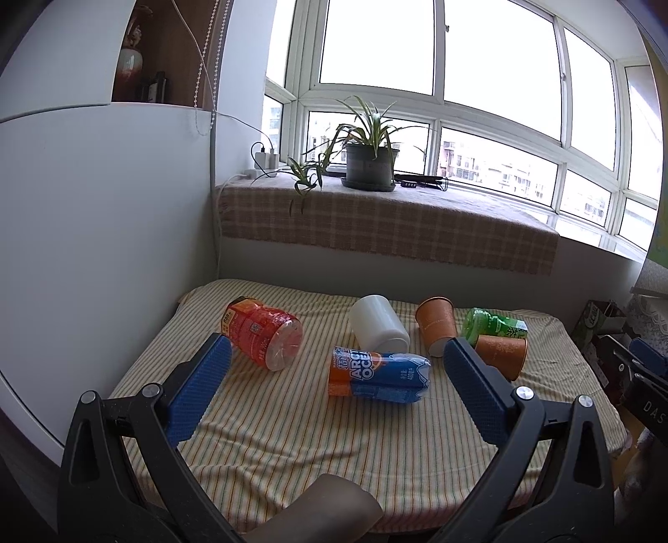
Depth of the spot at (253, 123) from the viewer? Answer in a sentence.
The distance from the camera to the spot at (253, 123) is 70.0 cm.

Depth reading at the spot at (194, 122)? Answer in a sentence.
The photo places the spot at (194, 122) at a depth of 44.8 cm.

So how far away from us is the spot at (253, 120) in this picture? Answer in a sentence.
The spot at (253, 120) is at a depth of 69.3 cm.

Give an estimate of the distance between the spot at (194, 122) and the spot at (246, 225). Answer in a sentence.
The 3D distance between the spot at (194, 122) and the spot at (246, 225) comes to 28.5 cm.

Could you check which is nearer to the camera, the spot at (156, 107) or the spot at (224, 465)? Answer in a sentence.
Comparing how far the spot at (156, 107) and the spot at (224, 465) are from the camera, the nearer is the spot at (224, 465).

